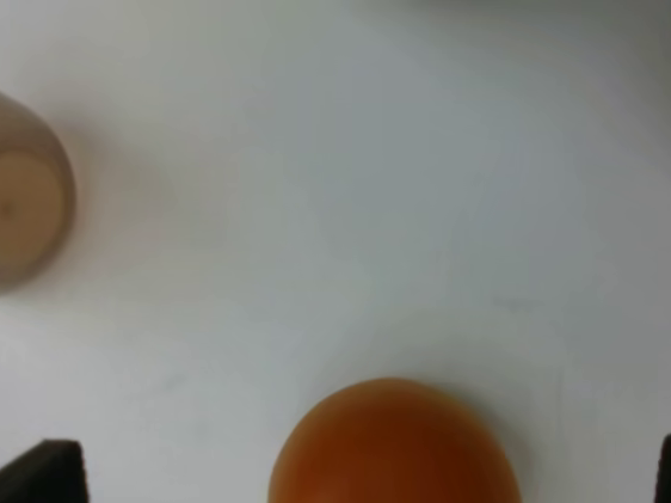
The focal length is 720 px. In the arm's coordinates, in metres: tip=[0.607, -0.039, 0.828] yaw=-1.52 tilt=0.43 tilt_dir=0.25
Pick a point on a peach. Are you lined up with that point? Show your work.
Peach: pixel (394, 477)
Spot straight below the gripper: (393, 419)
Error right in the picture ≈ 0.000 m
Error up in the picture ≈ -0.013 m
Picture right, in the arm's axes = (cos(yaw), sin(yaw)) = (cos(-1.52), sin(-1.52)) = (0.051, -0.999)
Picture up, in the arm's axes = (-sin(yaw), cos(yaw)) = (0.999, 0.051)
Move = error right × picture right + error up × picture up = 0.000 × (0.051, -0.999) + (-0.013) × (0.999, 0.051) = (-0.013, -0.001) m
Target = tip + move = (0.607, -0.039) + (-0.013, -0.001) = (0.594, -0.040) m
Length of the move = √((-0.013)² + (-0.001)²) = 0.013 m
Lined up (within 0.02 m)? 0.013 < 0.02, so yes
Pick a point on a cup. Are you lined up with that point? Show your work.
Cup: pixel (12, 204)
Spot straight below the gripper: (393, 419)
Error right in the picture ≈ -0.102 m
Error up in the picture ≈ 0.056 m
Picture right, in the arm's axes = (cos(yaw), sin(yaw)) = (cos(-1.52), sin(-1.52)) = (0.051, -0.999)
Picture up, in the arm's axes = (-sin(yaw), cos(yaw)) = (0.999, 0.051)
Move = error right × picture right + error up × picture up = -0.102 × (0.051, -0.999) + 0.056 × (0.999, 0.051) = (0.051, 0.105) m
Target = tip + move = (0.607, -0.039) + (0.051, 0.105) = (0.658, 0.066) m
Length of the move = √(0.051² + 0.105²) = 0.117 m
Lined up (within 0.02 m)? 0.117 ≥ 0.02, so no
